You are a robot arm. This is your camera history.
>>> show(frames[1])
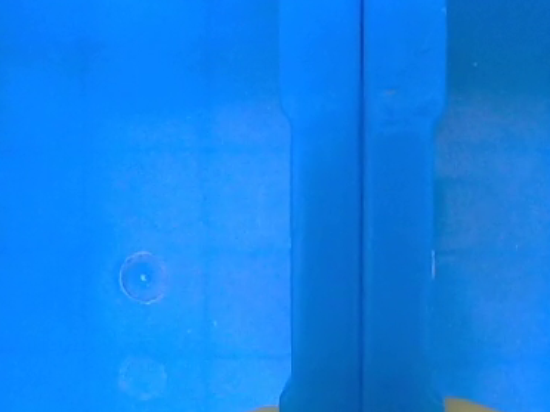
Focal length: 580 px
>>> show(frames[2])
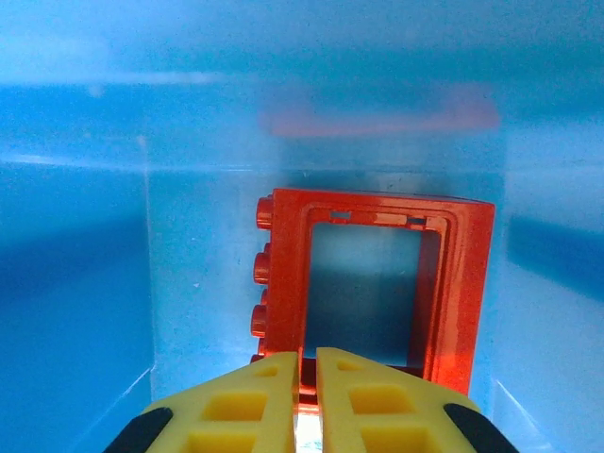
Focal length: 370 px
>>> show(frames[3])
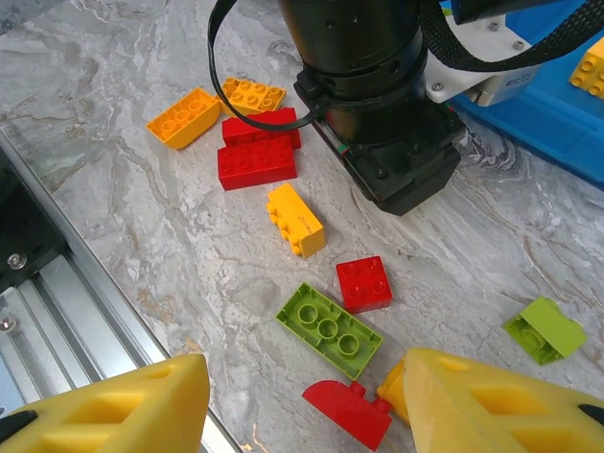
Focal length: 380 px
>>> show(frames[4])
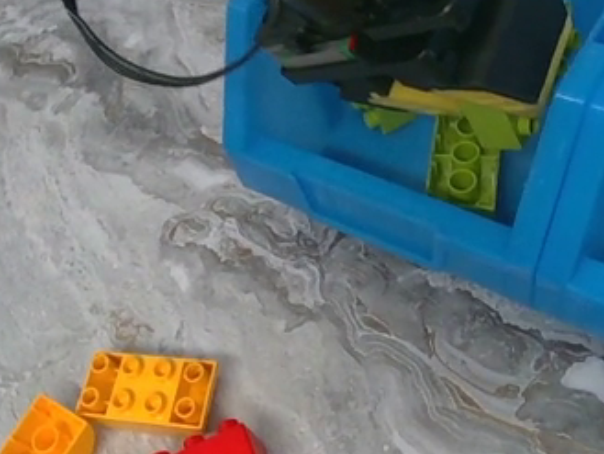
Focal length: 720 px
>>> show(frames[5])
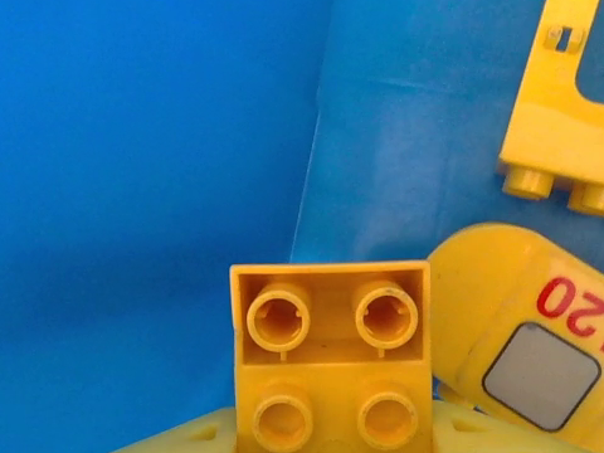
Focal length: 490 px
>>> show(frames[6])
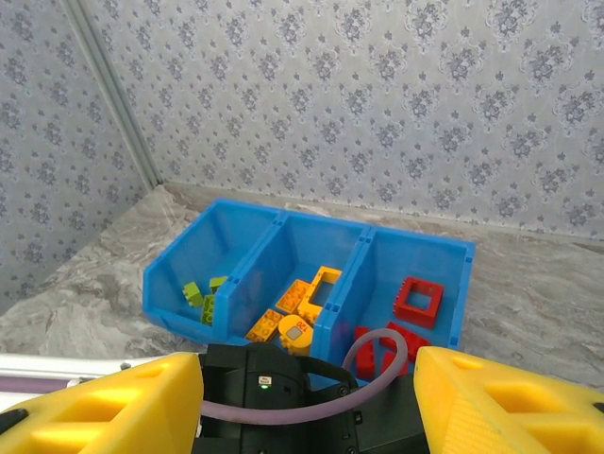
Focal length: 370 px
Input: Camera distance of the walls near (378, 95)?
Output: Maybe 660mm.
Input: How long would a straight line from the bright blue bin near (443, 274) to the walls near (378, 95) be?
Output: approx 335mm
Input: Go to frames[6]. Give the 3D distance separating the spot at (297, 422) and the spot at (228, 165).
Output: roughly 785mm
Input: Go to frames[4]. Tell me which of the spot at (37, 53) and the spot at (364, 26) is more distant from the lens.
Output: The spot at (37, 53) is further away.
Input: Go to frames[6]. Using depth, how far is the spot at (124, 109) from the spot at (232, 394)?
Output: About 910mm.
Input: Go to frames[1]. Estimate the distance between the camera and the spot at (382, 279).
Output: That's 66mm.
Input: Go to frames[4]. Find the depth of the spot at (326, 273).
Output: Its depth is about 352mm.
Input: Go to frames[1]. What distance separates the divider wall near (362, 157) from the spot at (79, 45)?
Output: roughly 159mm
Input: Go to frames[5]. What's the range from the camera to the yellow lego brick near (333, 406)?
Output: Looks like 75mm.
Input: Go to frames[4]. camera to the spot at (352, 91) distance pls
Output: Depth: 284mm.
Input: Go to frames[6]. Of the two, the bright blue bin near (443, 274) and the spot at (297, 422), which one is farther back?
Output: It's the bright blue bin near (443, 274).
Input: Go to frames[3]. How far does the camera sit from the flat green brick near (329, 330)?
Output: The flat green brick near (329, 330) sits about 241mm away.
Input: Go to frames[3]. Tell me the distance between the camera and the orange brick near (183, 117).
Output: 347mm.
